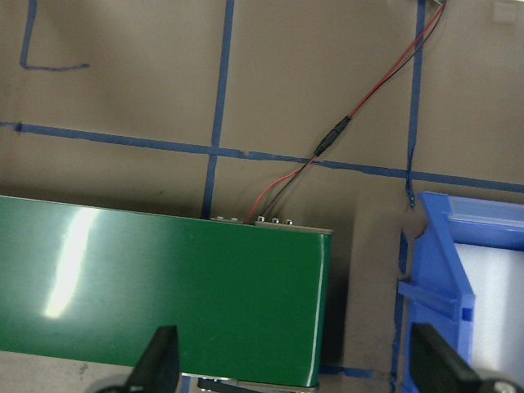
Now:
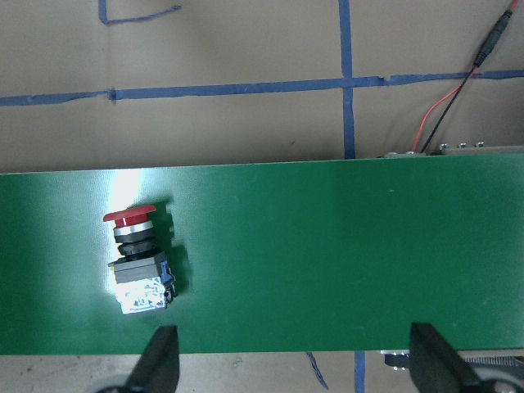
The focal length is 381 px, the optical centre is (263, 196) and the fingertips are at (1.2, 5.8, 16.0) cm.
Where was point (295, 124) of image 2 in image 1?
[166, 177]
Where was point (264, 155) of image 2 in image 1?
[135, 199]
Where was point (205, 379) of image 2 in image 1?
[53, 379]
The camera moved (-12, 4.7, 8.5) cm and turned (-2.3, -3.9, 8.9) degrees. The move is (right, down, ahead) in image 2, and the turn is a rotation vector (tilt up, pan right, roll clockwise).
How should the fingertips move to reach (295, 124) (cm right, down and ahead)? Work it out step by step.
Same point in image 1: (166, 177)
Lens distortion: small
With the camera's turn undone = (166, 177) rotated by (2.3, 3.9, -8.9) degrees = (190, 175)
Disparity in x = 190 - 295 = -105 px
Pixels from centre = 190 - 263 = -73 px
Depth = (focal length * move right - pixels from centre * move ahead) / disparity = (381 * (-12) - (-73) * 8.5) / (-105) = (-4572 - (-620.5)) / (-105) = -3951.5 / (-105) = 37.6 cm
Right of the camera = (x - centre x) * depth / focal length = (295 - 263) * 37.6 / 381 = 3.2 cm
Down from the camera = (y - centre y) * depth / focal length = (124 - 196) * 37.6 / 381 = -7.1 cm
From the fingertips = (right, down, depth) - fingertips = (3.2, -7.1, 37.6) - (1.2, 5.8, 16.0) = (2.0, -12.9, 21.6) cm
Is that point where the fingertips would close? no
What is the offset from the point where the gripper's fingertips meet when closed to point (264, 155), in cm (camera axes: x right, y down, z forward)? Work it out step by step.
Same point in image 1: (135, 199)
Lens distortion: small
With the camera's turn undone = (135, 199) rotated by (2.3, 3.9, -8.9) degrees = (164, 201)
Disparity in x = 164 - 264 = -100 px
Pixels from centre = 164 - 263 = -99 px
Depth = (focal length * move right - pixels from centre * move ahead) / disparity = (381 * (-12) - (-99) * 8.5) / (-100) = (-4572 - (-841.5)) / (-100) = -3730.5 / (-100) = 37.3 cm
Right of the camera = (x - centre x) * depth / focal length = (264 - 263) * 37.3 / 381 = 0.1 cm
Down from the camera = (y - centre y) * depth / focal length = (155 - 196) * 37.3 / 381 = -4.0 cm
From the fingertips = (right, down, depth) - fingertips = (0.1, -4.0, 37.3) - (1.2, 5.8, 16.0) = (-1.1, -9.8, 21.3) cm
Is that point where the fingertips would close? no
